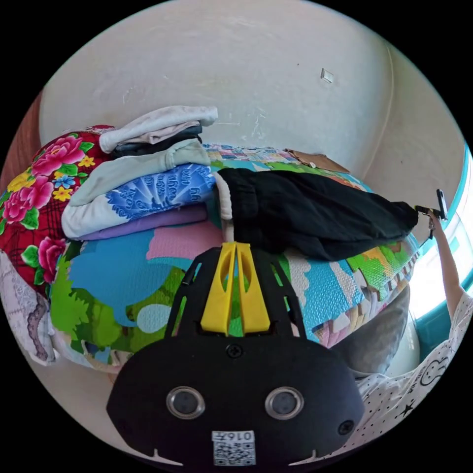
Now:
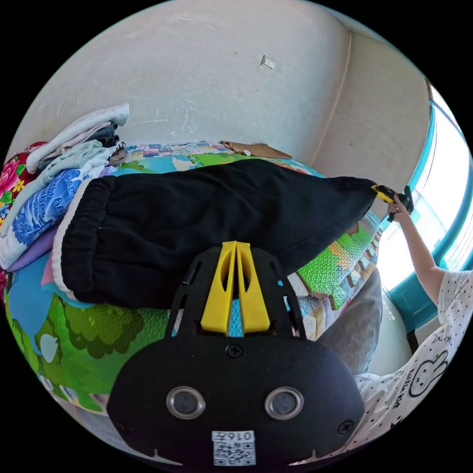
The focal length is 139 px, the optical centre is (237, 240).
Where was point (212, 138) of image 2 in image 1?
[278, 145]
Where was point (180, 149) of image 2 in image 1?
[252, 154]
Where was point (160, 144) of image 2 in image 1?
[231, 145]
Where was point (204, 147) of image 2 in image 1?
[273, 154]
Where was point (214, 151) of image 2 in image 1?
[284, 159]
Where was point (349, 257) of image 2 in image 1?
[391, 268]
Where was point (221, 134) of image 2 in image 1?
[287, 142]
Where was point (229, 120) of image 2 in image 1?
[294, 130]
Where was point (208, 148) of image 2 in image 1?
[276, 155]
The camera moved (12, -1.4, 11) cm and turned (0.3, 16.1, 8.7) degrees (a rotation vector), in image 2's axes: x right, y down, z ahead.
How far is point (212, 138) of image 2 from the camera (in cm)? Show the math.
Match in image 1: (278, 145)
Lens distortion: too large to triangulate
Depth ≈ 81.5 cm
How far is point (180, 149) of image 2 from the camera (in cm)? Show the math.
Match in image 1: (252, 154)
Lens distortion: too large to triangulate
Depth ≈ 65.1 cm
